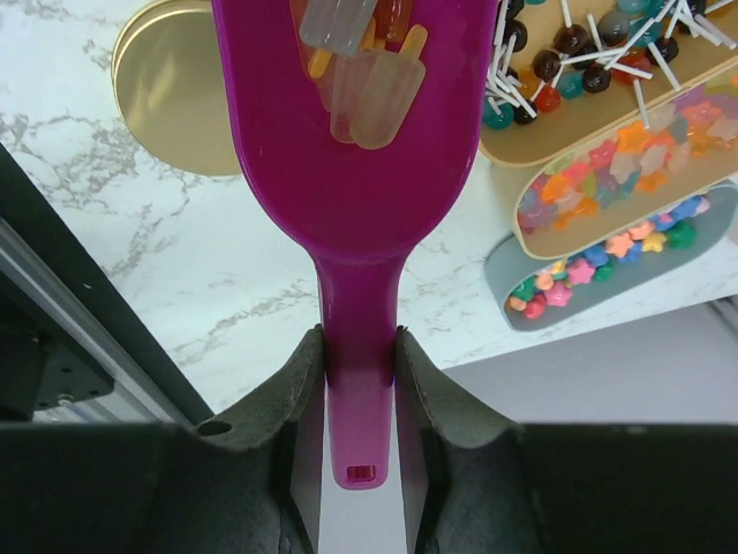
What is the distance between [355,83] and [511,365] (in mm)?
555

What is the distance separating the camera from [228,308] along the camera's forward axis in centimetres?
34.7

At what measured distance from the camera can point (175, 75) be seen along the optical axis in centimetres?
19.7

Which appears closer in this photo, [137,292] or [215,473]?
[215,473]

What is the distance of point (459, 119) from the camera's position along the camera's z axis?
0.107 metres

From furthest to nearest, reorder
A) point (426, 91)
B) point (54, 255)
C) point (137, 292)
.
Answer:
point (137, 292) → point (54, 255) → point (426, 91)

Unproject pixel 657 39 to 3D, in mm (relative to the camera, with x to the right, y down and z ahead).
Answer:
(149, -122, 228)

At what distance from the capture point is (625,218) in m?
0.313

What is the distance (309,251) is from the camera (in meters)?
0.117

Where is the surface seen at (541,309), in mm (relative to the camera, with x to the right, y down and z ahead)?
(154, 28, 398)

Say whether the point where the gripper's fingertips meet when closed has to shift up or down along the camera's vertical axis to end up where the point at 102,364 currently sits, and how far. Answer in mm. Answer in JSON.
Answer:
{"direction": "down", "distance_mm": 49}

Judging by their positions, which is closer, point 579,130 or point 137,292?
point 579,130

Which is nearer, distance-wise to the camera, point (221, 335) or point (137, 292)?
point (137, 292)

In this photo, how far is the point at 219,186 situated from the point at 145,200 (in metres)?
0.042

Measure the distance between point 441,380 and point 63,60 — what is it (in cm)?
20.9

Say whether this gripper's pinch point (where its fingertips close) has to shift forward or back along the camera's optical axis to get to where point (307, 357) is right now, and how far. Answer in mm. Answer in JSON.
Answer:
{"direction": "back", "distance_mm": 33}

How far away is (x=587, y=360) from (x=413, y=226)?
1.892 ft

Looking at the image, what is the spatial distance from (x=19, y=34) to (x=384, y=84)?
0.173 meters

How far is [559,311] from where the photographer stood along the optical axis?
40.2 centimetres

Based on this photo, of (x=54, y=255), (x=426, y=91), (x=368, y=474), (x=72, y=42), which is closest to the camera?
(x=426, y=91)

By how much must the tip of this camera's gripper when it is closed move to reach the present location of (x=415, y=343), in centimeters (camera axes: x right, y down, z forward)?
(1.6, -0.2, -1.9)

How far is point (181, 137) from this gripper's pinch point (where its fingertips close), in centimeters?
14.4

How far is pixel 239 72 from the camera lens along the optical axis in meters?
0.101

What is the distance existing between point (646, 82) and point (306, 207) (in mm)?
219

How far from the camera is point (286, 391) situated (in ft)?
0.305

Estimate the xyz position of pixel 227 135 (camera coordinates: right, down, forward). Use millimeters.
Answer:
(-70, -71, 225)

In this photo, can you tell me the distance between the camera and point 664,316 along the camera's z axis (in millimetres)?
635
